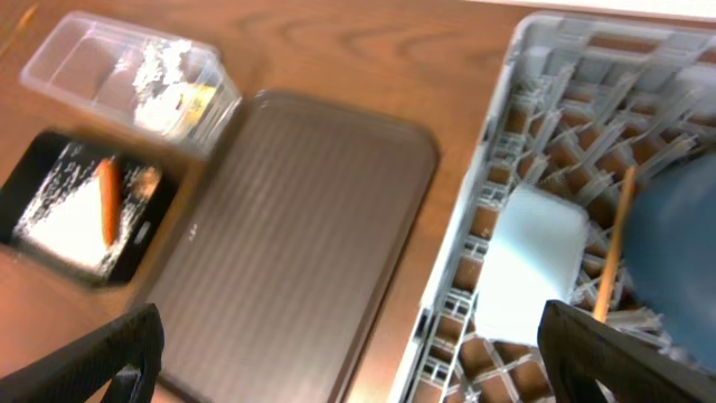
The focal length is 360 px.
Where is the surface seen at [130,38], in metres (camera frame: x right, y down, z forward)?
(-0.339, -0.243, 0.543)

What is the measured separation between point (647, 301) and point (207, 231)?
0.48 metres

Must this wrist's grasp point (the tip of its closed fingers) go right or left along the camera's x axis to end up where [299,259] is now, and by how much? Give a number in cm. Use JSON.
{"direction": "left", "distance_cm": 6.7}

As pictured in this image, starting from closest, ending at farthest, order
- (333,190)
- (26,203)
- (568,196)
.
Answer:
(568,196), (333,190), (26,203)

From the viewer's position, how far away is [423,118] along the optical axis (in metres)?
0.47

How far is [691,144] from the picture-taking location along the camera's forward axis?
30.9 centimetres

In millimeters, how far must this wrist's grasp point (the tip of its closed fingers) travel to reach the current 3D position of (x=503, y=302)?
171

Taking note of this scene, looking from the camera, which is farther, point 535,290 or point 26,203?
point 26,203

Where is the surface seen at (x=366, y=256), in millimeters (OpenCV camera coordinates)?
(14, 67, 427)

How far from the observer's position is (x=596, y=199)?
0.39 meters

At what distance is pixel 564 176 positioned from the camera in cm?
40.3

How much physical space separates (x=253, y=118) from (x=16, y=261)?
417mm

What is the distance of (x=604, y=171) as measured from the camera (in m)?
0.39

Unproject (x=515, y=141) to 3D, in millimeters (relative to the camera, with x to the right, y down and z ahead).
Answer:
(188, -68, 423)

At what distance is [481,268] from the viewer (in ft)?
1.29

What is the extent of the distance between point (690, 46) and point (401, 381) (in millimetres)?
404

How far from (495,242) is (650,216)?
174 mm

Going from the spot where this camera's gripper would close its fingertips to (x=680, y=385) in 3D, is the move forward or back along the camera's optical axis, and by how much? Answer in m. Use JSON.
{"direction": "back", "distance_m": 0.039}

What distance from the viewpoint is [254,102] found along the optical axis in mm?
534

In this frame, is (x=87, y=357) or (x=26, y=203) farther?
(x=26, y=203)

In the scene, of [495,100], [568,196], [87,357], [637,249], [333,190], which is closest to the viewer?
[87,357]

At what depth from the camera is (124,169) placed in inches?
21.61

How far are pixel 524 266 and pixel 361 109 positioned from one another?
0.34 meters

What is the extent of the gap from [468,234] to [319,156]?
216 mm

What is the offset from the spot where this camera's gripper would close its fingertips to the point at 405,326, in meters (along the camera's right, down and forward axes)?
(0.055, 0.103, 0.298)

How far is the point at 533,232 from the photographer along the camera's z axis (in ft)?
0.76

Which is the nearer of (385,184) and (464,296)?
(464,296)
